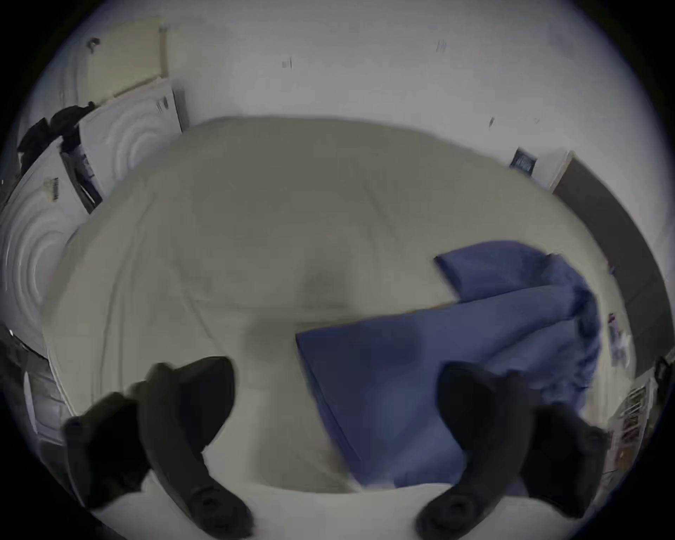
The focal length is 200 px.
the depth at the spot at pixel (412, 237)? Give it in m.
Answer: 0.240
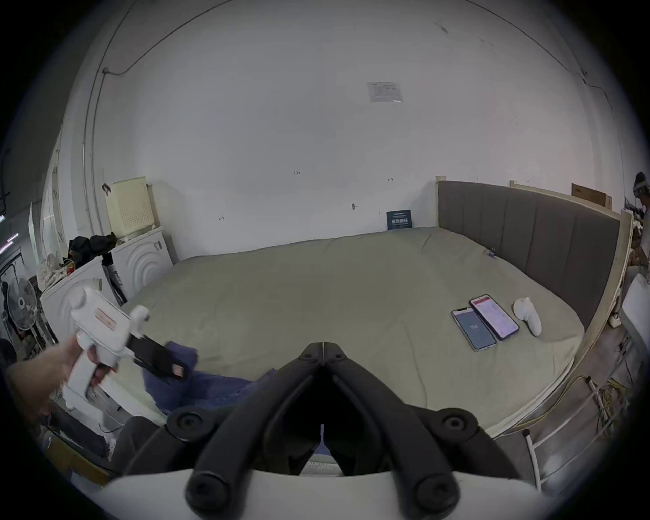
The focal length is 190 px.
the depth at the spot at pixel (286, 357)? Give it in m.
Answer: 0.403
